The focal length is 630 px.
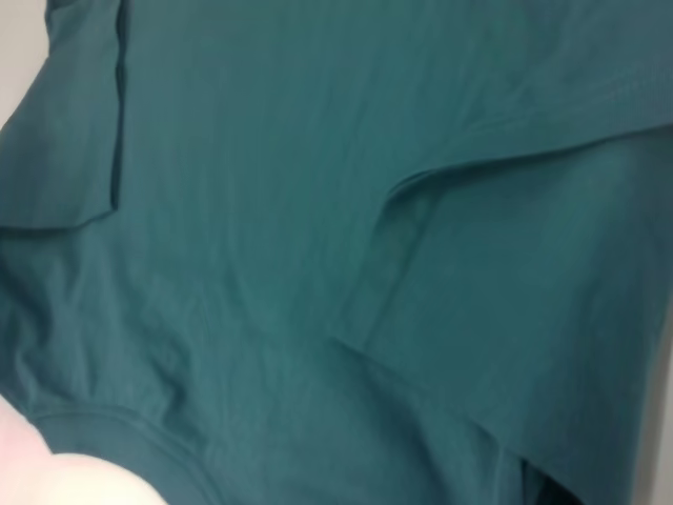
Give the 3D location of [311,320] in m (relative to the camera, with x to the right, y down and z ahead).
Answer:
(-0.014, 0.029, 0.280)

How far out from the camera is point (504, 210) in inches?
9.19

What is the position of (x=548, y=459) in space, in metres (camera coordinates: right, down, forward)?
(0.065, 0.065, 0.204)

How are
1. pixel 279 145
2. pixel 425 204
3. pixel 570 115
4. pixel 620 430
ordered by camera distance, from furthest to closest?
pixel 279 145
pixel 425 204
pixel 570 115
pixel 620 430

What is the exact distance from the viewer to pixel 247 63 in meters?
0.356

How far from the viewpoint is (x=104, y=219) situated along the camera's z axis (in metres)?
0.405

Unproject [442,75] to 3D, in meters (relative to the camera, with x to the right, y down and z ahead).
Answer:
(0.042, -0.075, 0.268)

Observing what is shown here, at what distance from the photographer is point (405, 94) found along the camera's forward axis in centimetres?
27.8

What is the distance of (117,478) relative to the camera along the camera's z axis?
338 mm

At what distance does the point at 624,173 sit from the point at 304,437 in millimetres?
159

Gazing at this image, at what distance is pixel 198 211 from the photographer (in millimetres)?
350

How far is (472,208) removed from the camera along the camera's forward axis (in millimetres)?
242

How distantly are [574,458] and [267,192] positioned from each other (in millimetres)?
188

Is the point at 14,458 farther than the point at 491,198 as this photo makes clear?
Yes

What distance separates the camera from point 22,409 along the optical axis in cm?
40.6

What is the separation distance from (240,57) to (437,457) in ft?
0.804

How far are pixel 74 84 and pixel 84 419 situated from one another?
0.800ft

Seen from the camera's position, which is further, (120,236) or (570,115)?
(120,236)

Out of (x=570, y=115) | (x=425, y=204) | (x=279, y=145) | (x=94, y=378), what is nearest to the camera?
(x=570, y=115)

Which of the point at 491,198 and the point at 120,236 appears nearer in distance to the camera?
the point at 491,198

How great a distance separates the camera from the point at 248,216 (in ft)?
1.060

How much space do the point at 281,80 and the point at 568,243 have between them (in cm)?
18.3

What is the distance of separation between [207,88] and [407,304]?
0.199m
